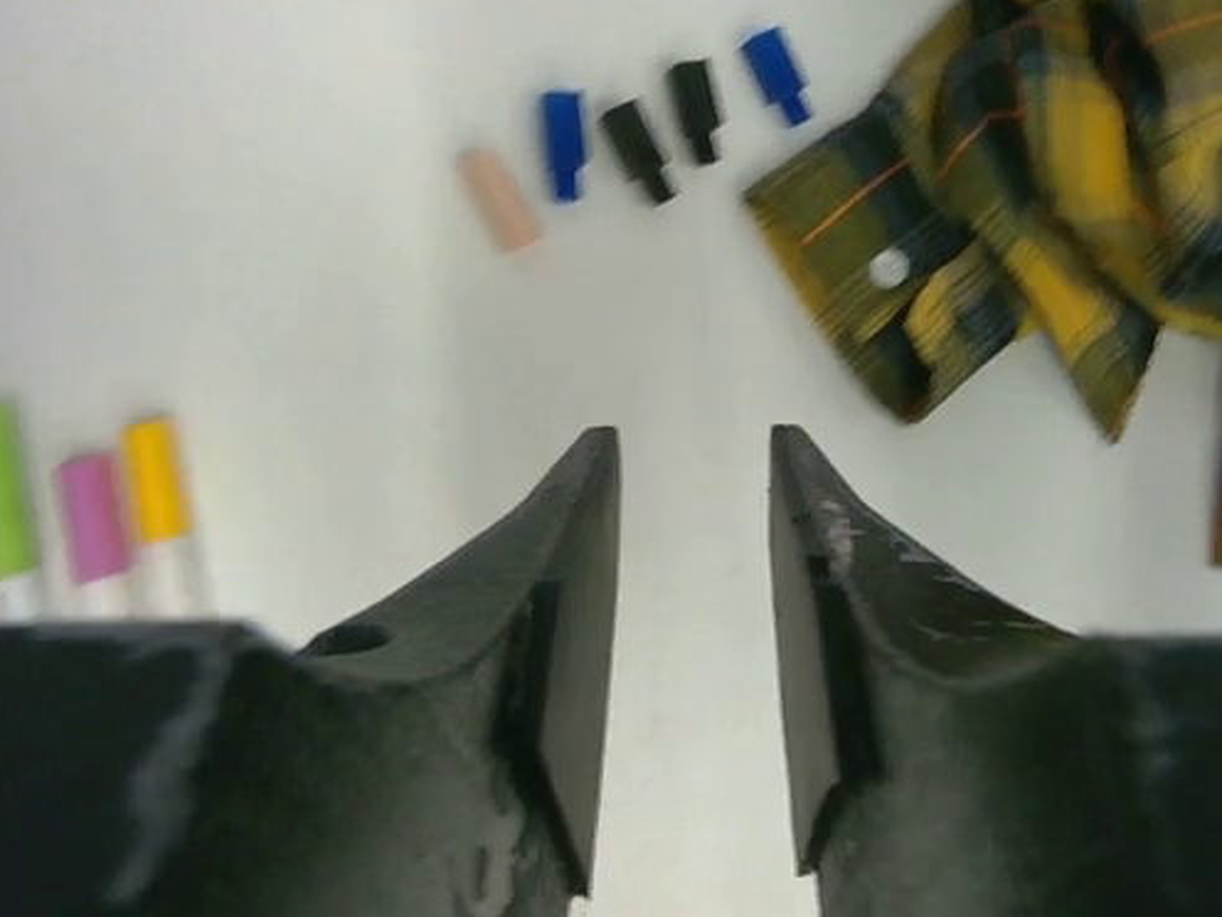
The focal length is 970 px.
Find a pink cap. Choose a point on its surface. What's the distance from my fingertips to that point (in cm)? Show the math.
Where the fingertips would meet: at (692, 448), depth ≈ 14.9 cm
Pink cap: at (87, 479), depth ≈ 23.8 cm
Forward = object depth - fingertip depth = 23.8 - 14.9 = 8.9 cm
Right of the fingertips ≈ -15.3 cm
Down from the fingertips ≈ 2.0 cm
Straight-line distance = √(forward² + right² + down²) = √(8.9² + (-15.3)² + 2.0²) = 17.8 cm
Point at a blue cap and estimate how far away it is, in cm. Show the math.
Pixel: (767, 52)
Edges: (759, 36), (802, 122)
Apparent span = √((802 - 759)² + (122 - 36)²) = 96 px
True span ≈ 3.2 cm
Depth = focal length × true span / apparent span = 970 × 3.2 / 96 = 32.3 cm
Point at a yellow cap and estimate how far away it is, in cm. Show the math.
Pixel: (146, 442)
Edges: (147, 421), (165, 538)
Apparent span = √((165 - 147)² + (538 - 421)²) = 118 px
True span ≈ 3.0 cm
Depth = focal length × true span / apparent span = 970 × 3.0 / 118 = 24.7 cm
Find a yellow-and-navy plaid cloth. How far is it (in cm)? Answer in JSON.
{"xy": [1188, 114], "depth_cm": 29.1}
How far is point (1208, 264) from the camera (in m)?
0.318
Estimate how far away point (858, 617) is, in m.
0.078
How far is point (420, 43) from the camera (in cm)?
29.2
